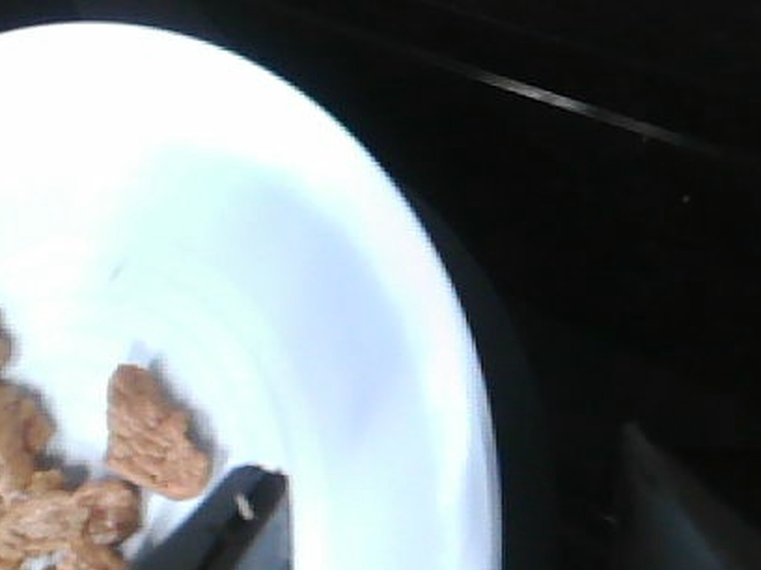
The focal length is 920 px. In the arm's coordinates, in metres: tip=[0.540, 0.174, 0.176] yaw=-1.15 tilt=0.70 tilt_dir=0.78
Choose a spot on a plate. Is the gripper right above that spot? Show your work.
Plate: at (114, 183)
Spot straight below the gripper: (496, 529)
Error right in the picture ~ -0.078 m
Error up in the picture ~ 0.069 m
Picture right, in the arm's axes = (cos(yaw), sin(yaw)) = (cos(-1.15), sin(-1.15)) = (0.408, -0.913)
Picture up, in the arm's axes = (-sin(yaw), cos(yaw)) = (0.913, 0.408)
Move = error right * picture right + error up * picture up = -0.078 * (0.408, -0.913) + 0.069 * (0.913, 0.408) = (0.031, 0.099) m
Target = tip + move = (0.540, 0.174) + (0.031, 0.099) = (0.571, 0.273) m
Distance to move = sqrt(0.031**2 + 0.099**2) = 0.104 m
Lined up (within 0.02 m)? 0.104 >= 0.02, so no
